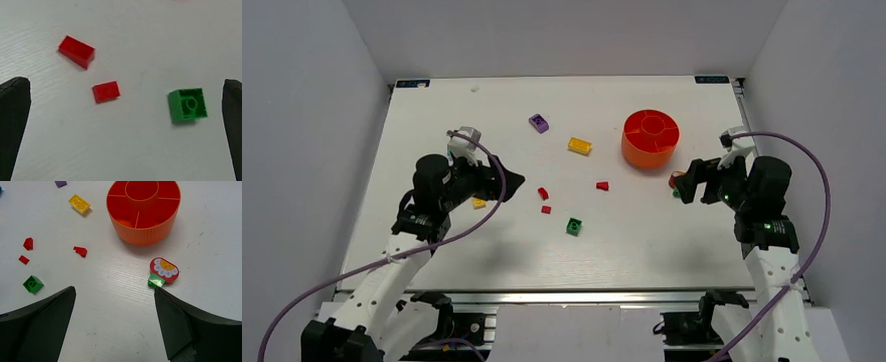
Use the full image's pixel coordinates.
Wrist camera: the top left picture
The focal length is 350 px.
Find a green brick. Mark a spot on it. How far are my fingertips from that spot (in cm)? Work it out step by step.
Where the fingertips would meet: pixel (124, 85), depth ≈ 14.9 cm
Green brick: pixel (187, 103), depth ≈ 37.4 cm
Forward = object depth - fingertip depth = 37.4 - 14.9 = 22.5 cm
Right of the fingertips ≈ 6.0 cm
Down from the fingertips ≈ 4.5 cm
Straight-line distance = sqrt(forward^2 + right^2 + down^2) = sqrt(22.5^2 + 6.0^2 + 4.5^2) = 23.7 cm
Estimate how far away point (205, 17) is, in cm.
43.9
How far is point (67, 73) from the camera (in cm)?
33.9
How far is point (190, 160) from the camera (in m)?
0.365
